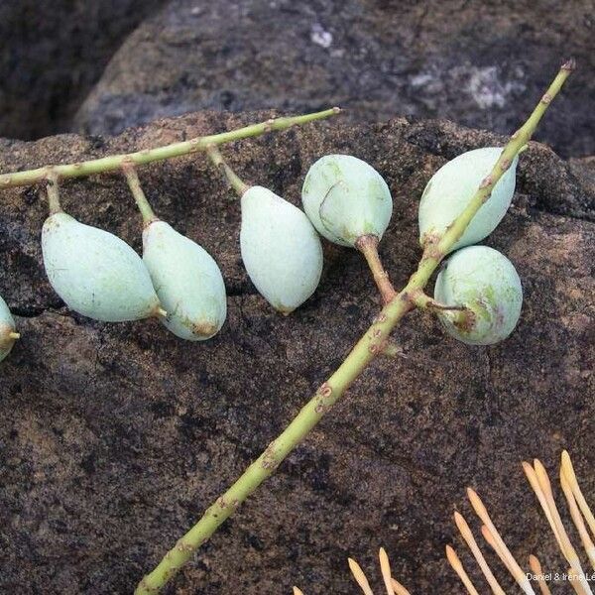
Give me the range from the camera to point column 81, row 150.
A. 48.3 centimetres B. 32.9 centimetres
A.
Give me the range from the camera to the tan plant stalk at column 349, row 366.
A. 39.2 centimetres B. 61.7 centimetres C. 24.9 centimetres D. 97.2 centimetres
A.
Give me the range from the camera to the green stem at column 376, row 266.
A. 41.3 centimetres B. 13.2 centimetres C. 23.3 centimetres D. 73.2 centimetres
A.
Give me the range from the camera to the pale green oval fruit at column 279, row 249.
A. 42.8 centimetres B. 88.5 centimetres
A.
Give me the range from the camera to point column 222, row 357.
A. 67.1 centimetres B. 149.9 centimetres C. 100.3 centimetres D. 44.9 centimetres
D.
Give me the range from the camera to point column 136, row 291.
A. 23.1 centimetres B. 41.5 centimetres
B.
